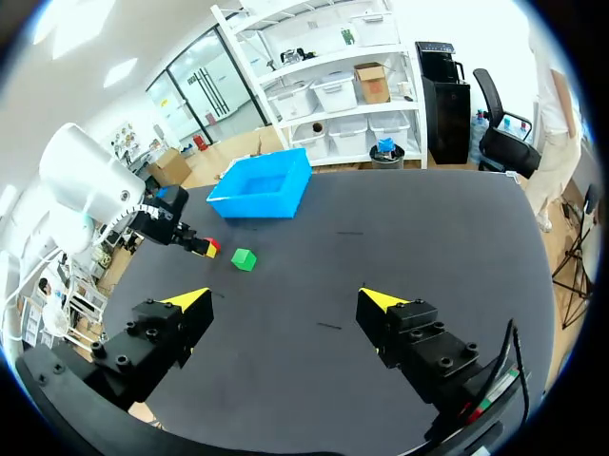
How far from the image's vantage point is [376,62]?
3.421 ft

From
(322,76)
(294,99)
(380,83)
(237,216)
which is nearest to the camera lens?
(237,216)

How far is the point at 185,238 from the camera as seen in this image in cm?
32.2

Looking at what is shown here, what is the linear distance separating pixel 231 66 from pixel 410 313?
12.897 ft

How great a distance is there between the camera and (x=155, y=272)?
477 mm

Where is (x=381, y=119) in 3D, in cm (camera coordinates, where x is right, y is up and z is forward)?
(69.4, 81.4, 133.3)

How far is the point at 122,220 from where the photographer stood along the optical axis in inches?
8.36

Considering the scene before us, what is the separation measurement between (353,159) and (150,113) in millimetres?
4710

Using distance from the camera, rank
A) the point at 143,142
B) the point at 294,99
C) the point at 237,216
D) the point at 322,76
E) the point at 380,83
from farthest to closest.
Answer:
1. the point at 143,142
2. the point at 322,76
3. the point at 294,99
4. the point at 380,83
5. the point at 237,216

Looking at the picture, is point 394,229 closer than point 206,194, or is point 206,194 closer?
point 394,229

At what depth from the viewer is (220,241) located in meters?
0.454

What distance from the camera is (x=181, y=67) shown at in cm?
263.4

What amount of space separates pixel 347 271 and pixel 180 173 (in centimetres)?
348.7

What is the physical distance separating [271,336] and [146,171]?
414.1 centimetres

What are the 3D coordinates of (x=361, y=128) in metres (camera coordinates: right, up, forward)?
(0.510, 0.703, 1.340)

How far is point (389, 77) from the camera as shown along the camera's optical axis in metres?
1.185

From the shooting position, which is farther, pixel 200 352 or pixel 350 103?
pixel 350 103

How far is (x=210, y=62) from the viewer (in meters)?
2.557

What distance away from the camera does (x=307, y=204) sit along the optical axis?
0.426 meters

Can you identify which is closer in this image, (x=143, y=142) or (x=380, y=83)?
(x=380, y=83)

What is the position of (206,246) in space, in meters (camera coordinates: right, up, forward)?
(-0.165, -0.047, 0.360)

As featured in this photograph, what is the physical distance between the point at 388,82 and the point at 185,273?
1.822m

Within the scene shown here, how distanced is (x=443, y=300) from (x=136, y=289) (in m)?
0.748
